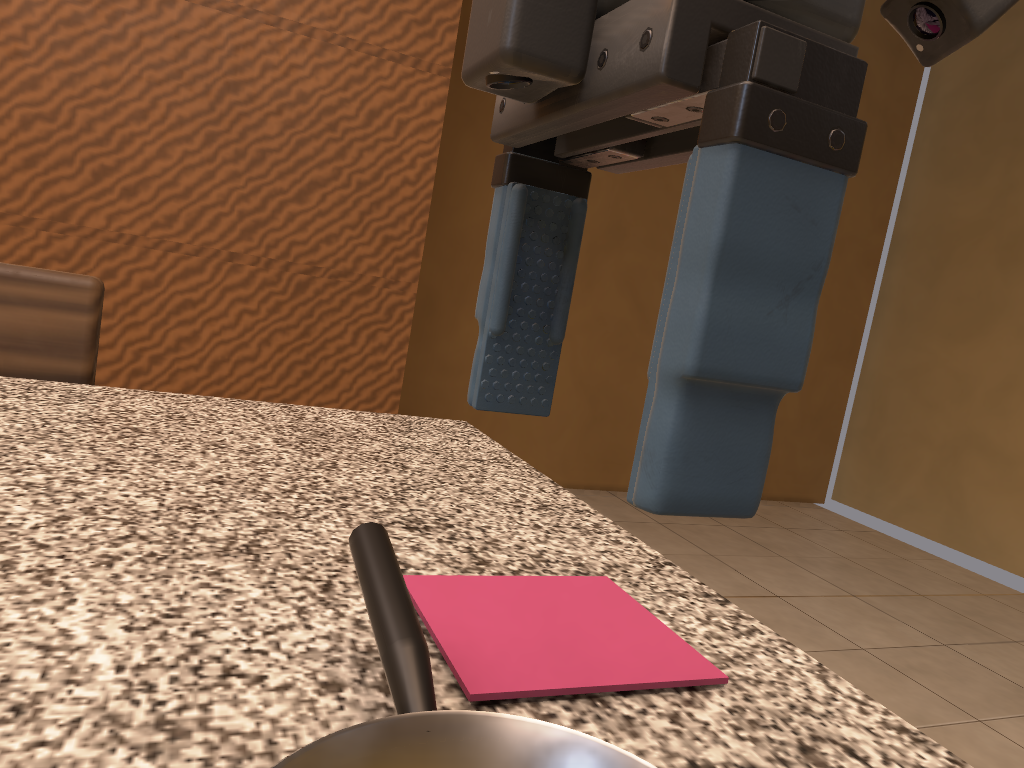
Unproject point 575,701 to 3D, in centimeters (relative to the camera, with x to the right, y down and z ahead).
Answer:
(3.5, 17.5, 40.5)

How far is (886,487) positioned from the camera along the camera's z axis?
15.321 ft

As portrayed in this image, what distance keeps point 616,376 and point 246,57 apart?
2.59 metres

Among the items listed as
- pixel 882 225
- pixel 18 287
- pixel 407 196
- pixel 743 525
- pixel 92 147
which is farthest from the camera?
pixel 882 225

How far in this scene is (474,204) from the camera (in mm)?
3584

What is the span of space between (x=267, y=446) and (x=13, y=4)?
1.66m

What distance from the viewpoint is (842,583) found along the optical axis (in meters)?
3.24

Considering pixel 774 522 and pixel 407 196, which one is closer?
pixel 407 196

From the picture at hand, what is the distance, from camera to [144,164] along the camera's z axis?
194.2 cm

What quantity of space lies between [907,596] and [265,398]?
2.82 metres

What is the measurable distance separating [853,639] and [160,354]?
8.141 feet

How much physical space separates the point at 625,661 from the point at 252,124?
1971 mm

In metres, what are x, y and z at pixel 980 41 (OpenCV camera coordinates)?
(2.822, -2.063, 4.423)

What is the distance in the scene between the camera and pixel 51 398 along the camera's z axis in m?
0.87

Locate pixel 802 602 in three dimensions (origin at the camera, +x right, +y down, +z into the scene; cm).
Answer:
(115.2, 86.7, 291.2)

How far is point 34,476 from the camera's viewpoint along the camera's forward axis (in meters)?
0.60

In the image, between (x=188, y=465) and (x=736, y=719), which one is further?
(x=188, y=465)

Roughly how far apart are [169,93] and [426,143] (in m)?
0.70

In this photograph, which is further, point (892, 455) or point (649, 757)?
point (892, 455)

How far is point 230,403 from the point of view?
40.12 inches

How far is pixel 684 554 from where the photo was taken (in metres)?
3.26

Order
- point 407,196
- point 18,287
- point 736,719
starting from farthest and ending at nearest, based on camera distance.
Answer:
point 407,196
point 18,287
point 736,719

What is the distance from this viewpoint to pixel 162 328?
2.03 metres
